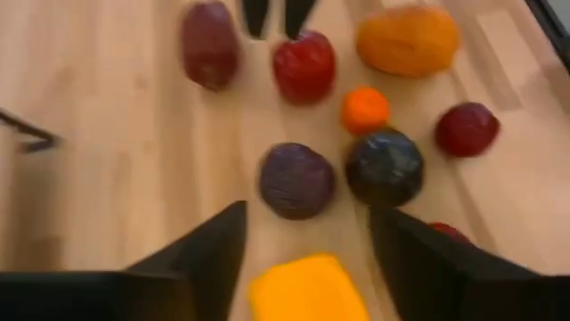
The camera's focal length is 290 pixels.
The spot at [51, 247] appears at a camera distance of 265 mm.
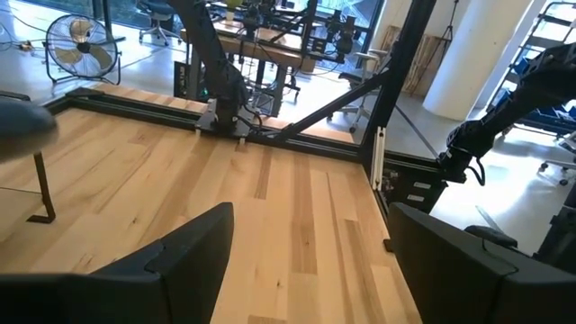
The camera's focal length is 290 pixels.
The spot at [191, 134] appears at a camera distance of 718 mm.
